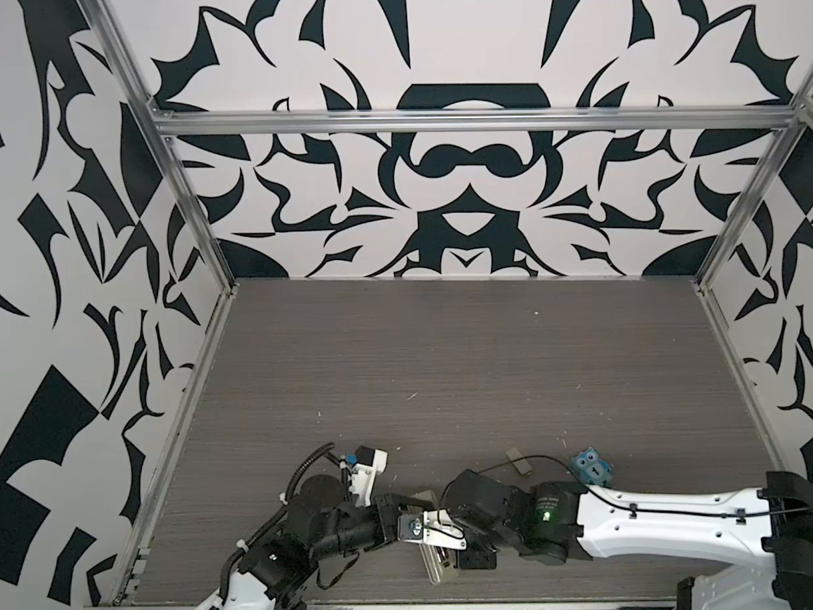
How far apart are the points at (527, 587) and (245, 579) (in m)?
0.43
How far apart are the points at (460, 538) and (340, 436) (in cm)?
39.5
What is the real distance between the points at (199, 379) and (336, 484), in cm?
60.1
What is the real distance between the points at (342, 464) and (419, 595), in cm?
25.3
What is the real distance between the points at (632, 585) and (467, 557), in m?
0.32
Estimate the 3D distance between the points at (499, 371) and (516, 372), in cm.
3.5
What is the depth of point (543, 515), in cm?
56.3
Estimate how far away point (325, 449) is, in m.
0.65
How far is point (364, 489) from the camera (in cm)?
74.8
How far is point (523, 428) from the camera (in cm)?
98.1
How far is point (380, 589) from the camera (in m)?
0.80
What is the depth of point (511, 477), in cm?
92.9
